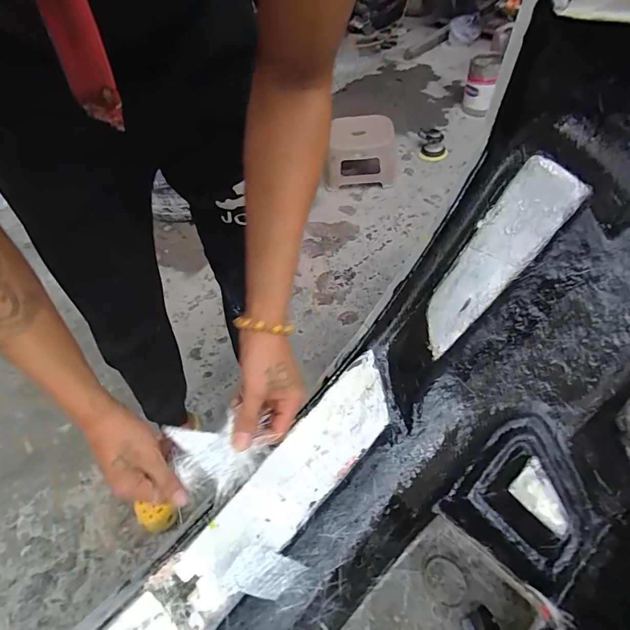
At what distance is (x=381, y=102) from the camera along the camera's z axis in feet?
6.960

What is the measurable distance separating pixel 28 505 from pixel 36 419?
0.221 meters

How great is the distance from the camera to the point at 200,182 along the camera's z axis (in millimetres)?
582

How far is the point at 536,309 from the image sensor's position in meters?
0.663

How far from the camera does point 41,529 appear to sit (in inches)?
35.75

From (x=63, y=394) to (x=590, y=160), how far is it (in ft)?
2.548

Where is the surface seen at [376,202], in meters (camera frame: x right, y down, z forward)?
(0.229, -0.421, 1.487)

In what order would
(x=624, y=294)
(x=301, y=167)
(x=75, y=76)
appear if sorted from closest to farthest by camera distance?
(x=75, y=76), (x=301, y=167), (x=624, y=294)

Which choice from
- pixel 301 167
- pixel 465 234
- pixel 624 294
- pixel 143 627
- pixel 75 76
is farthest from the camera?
pixel 465 234

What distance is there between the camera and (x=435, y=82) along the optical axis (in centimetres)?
203.4

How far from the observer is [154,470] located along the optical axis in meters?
0.402

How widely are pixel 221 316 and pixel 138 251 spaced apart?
58.8 centimetres

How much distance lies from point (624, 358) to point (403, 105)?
1.836 m

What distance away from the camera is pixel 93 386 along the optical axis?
0.394 m

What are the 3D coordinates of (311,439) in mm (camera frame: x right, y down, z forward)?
(-6, 206, 655)

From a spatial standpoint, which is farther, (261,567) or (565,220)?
(565,220)

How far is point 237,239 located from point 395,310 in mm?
338

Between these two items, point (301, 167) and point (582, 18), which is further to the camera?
point (582, 18)

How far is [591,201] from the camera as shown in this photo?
23.94 inches

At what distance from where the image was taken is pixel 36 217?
0.536m

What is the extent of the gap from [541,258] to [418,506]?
44.5cm

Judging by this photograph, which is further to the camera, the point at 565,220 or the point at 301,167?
the point at 565,220

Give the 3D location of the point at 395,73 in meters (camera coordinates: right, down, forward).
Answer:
(0.437, -1.316, 2.163)
